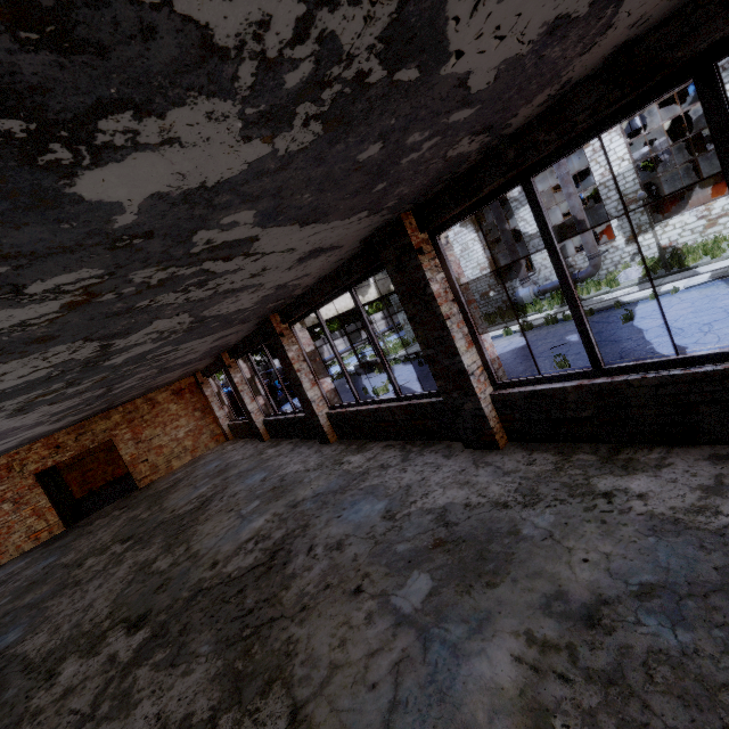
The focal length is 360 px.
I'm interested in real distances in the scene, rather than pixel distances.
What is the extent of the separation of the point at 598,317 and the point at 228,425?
15.2 m

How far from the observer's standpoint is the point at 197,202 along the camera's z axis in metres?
2.01

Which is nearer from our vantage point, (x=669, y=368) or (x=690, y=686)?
(x=690, y=686)

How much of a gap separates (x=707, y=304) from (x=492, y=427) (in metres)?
9.44

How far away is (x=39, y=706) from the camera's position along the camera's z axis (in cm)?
381

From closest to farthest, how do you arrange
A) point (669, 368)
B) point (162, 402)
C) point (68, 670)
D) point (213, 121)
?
point (213, 121), point (669, 368), point (68, 670), point (162, 402)

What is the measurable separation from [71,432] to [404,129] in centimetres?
1595

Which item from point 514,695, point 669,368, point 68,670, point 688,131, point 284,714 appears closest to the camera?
point 514,695

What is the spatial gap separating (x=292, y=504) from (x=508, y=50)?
19.7ft

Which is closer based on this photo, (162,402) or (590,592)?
(590,592)

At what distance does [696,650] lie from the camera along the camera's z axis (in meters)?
1.86

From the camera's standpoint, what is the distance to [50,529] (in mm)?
12523

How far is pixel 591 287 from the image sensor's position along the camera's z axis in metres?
19.3

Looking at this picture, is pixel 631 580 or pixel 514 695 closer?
pixel 514 695

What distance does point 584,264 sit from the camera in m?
20.8

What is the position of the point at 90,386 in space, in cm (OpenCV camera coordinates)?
(-489, 40, 651)

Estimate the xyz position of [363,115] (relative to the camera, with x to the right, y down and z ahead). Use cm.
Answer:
(0, -131, 192)

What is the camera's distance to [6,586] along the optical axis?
899cm

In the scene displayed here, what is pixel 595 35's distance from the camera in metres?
2.20

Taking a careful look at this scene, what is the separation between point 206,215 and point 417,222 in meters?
2.87

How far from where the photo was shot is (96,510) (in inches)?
535

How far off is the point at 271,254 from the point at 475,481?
11.0 feet

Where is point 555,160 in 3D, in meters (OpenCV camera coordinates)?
(1.70, -1.83, 3.26)
